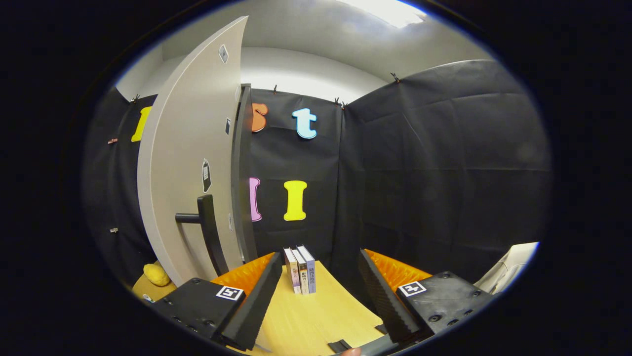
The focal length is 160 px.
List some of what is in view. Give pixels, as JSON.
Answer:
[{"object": "dark handle", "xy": [207, 232]}]

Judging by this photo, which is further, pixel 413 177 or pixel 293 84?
pixel 293 84

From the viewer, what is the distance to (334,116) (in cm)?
116.6

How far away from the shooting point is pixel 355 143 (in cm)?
103.6

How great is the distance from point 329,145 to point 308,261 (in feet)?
2.957

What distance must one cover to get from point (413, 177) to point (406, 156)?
119 millimetres

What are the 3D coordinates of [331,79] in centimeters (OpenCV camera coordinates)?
(13.4, -110.1, 120.3)

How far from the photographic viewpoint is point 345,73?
4.242 feet

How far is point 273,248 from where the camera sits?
960mm

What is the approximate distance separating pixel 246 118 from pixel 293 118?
2.204 ft

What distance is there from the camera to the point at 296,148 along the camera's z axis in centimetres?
103.1

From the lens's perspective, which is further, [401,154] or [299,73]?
[299,73]

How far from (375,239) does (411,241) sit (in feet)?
0.815

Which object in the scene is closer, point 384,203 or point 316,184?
point 384,203

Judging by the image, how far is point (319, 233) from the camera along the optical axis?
3.616ft

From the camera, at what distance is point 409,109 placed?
2.008 feet

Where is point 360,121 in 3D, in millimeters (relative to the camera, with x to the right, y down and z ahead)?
(300, -468, 980)

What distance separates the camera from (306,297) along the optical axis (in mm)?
520
